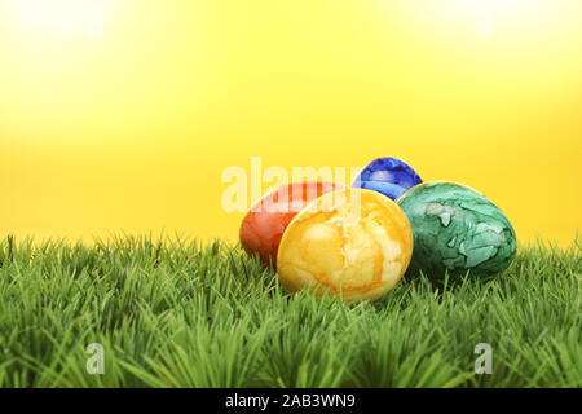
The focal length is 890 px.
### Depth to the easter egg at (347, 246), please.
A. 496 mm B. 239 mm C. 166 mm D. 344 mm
D

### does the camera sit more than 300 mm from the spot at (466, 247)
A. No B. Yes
B

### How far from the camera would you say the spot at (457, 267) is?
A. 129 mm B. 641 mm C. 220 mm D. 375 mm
D

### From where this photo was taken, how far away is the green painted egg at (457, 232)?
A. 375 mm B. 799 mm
A

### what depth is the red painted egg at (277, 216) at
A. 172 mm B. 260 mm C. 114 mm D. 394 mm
D

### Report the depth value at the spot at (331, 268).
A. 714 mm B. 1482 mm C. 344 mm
C

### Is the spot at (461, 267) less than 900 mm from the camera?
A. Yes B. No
A

